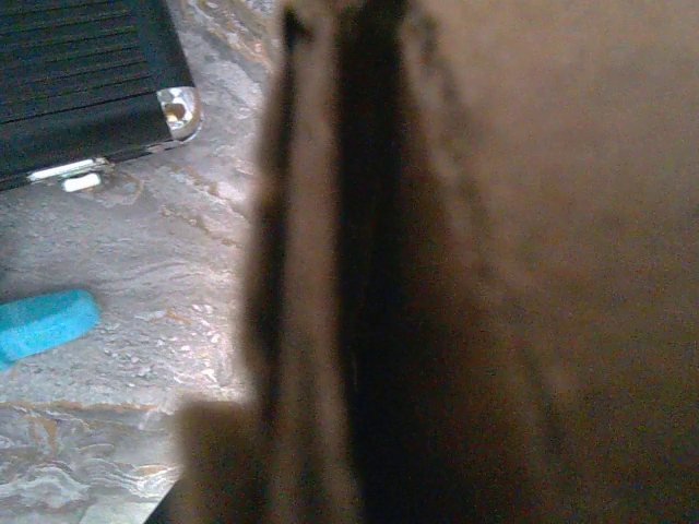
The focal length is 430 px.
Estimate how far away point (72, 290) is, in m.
0.190
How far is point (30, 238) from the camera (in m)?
0.195
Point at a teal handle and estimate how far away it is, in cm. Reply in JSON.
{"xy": [39, 322], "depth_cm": 17.9}
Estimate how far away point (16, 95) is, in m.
0.135
